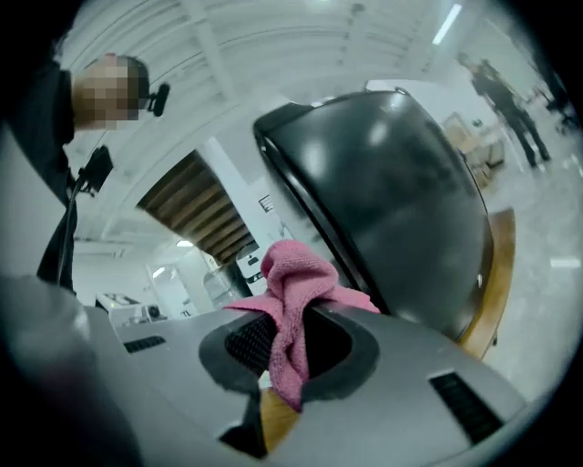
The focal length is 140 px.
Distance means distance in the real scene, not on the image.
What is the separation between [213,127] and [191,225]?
168.2 cm

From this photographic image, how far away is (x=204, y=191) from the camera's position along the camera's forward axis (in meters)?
2.010

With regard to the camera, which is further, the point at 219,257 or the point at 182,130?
the point at 219,257

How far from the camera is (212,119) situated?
3.867ft

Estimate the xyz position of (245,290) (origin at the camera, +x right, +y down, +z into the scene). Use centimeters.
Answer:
(-74.1, 101.8, 213.6)

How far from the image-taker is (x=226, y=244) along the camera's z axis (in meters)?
2.745

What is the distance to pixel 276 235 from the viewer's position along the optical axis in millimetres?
1552

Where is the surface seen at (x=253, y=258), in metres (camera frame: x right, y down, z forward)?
(-0.503, 0.403, 1.861)

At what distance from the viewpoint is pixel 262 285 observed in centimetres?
181.0

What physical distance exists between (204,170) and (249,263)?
1.520 meters

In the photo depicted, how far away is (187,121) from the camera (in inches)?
43.98

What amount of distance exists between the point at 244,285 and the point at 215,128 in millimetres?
2337

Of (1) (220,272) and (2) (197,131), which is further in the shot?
(1) (220,272)

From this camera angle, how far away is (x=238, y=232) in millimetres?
2761

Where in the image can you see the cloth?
(291, 293)

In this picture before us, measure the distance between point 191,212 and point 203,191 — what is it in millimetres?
427

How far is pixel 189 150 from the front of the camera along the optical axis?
52.25 inches

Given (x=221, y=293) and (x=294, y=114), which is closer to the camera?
(x=294, y=114)
